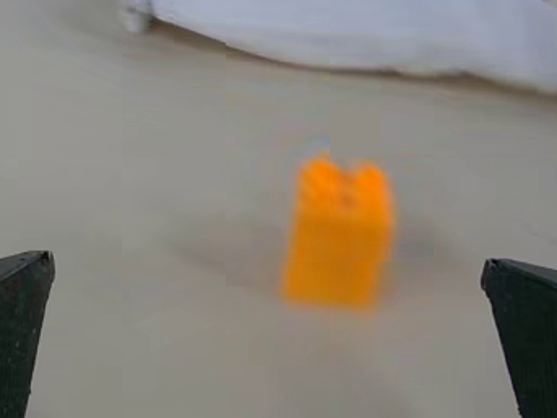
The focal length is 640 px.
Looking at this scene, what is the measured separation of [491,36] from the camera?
0.374 meters

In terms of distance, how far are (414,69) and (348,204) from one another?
0.195m

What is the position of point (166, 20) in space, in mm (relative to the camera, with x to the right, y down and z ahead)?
(-73, -123, 418)

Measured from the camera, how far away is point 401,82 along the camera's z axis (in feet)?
1.255

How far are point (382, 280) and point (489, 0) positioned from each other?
233 millimetres

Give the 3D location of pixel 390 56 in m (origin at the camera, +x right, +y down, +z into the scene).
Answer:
(0.064, -0.088, 0.381)

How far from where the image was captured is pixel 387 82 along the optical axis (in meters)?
0.381

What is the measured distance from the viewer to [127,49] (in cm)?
38.7

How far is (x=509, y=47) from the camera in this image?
0.371m

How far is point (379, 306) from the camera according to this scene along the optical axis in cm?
21.0

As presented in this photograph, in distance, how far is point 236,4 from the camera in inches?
15.64

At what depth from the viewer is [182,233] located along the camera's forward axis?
0.236 metres

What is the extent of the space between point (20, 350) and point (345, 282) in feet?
0.472

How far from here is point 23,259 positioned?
93mm

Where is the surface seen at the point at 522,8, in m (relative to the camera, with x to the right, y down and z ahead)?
(0.138, -0.114, 0.380)

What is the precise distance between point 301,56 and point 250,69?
1.29 inches

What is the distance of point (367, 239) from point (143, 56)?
227 millimetres

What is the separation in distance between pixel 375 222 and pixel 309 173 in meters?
0.031
